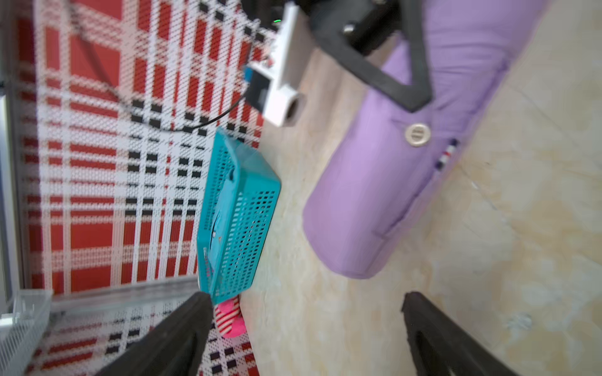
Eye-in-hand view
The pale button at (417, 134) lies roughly 121 millimetres from the fingertips.
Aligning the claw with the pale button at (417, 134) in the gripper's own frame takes 76 millimetres to the right and 53 millimetres up.
